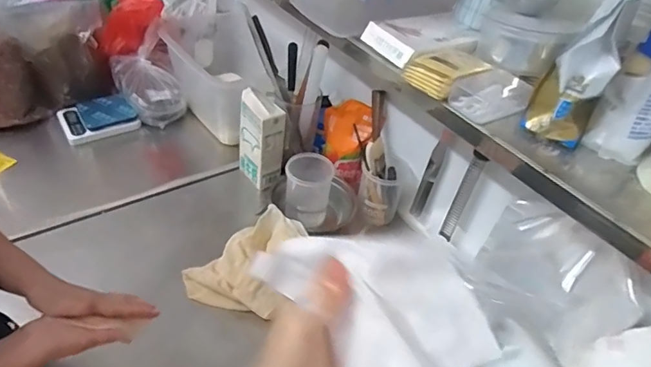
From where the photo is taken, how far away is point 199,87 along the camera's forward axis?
1.084 m

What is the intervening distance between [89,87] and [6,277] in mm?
863

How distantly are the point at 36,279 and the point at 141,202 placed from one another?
429mm

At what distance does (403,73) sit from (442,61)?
50 mm

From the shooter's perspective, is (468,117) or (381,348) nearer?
(381,348)

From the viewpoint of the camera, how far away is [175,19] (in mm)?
1278

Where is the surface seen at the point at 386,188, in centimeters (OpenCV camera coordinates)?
(12.8, 1.4, 100.9)

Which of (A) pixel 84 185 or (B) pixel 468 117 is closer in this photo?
(B) pixel 468 117

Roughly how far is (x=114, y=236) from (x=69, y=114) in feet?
1.291

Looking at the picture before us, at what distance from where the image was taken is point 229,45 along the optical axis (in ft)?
4.398

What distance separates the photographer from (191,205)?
3.460 feet

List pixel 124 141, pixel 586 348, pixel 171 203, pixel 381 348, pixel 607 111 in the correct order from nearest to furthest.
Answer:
pixel 381 348, pixel 607 111, pixel 586 348, pixel 171 203, pixel 124 141

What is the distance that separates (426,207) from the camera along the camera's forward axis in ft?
3.235

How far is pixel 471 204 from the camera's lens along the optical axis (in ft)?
3.000

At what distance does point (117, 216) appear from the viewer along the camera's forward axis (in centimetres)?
97.6

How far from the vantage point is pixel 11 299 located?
31.38 inches

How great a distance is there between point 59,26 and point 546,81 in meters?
1.113

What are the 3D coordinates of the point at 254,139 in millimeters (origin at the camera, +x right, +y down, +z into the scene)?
(-156, -93, 1021)

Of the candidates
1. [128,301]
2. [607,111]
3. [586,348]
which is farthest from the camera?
[586,348]

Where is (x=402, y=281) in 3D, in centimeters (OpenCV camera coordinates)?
(5.4, 7.0, 33.2)

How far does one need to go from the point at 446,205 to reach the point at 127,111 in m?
0.841

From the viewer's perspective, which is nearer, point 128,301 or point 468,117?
point 468,117

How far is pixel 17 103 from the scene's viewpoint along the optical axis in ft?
3.691
